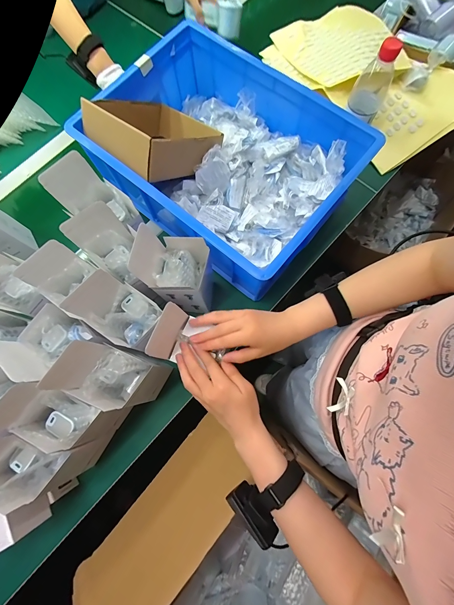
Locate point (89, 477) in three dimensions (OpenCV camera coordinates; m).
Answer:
(-0.252, 0.320, 0.506)

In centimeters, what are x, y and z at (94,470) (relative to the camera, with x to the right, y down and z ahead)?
(-24.6, 31.1, 51.3)

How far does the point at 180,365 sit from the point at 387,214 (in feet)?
3.960

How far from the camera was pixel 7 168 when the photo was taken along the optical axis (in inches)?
26.52

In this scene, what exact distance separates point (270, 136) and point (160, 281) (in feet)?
1.444

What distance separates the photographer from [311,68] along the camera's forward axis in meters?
0.606

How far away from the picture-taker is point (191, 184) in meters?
0.559

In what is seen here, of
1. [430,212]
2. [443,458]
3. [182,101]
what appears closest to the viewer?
[443,458]

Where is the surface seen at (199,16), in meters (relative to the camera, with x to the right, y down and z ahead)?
(-0.067, -0.692, 0.668)

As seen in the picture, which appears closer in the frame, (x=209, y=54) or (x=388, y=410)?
(x=388, y=410)

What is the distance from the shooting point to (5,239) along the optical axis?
53.4cm

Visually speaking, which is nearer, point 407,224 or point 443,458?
point 443,458

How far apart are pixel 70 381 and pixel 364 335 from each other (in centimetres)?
39.0

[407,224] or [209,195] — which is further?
[407,224]

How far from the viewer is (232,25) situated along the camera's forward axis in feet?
2.142

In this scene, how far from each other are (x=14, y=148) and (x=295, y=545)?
0.964 metres

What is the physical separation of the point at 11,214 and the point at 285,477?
0.901 meters

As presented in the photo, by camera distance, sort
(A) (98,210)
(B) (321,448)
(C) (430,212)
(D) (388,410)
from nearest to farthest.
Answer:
(D) (388,410)
(A) (98,210)
(B) (321,448)
(C) (430,212)

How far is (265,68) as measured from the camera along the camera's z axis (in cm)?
51.4

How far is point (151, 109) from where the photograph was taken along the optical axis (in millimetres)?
593

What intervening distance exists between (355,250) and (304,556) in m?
0.902

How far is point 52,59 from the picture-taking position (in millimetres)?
675

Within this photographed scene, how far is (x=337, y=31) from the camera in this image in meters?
0.642
